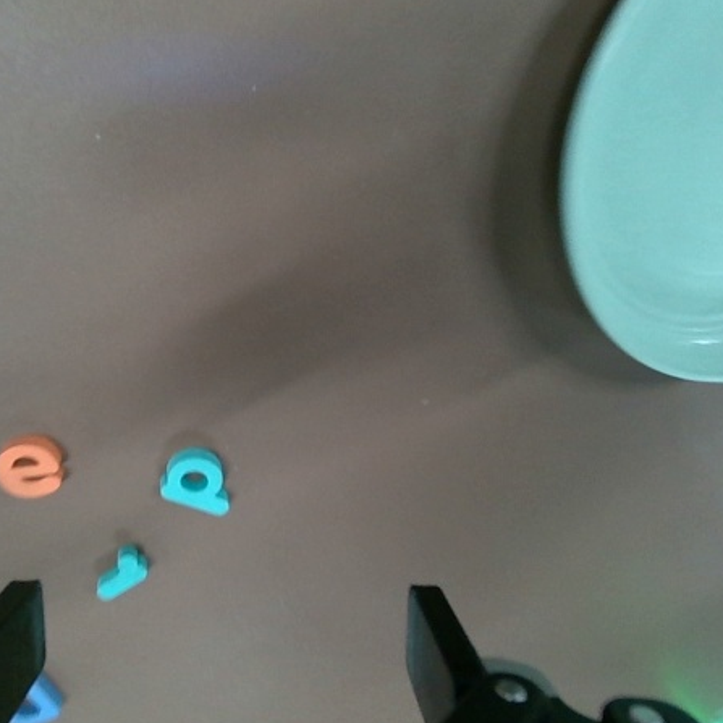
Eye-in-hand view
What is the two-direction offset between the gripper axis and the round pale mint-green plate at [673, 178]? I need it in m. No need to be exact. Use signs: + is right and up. (0.17, 0.13)
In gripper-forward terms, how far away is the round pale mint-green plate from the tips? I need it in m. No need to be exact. 0.09
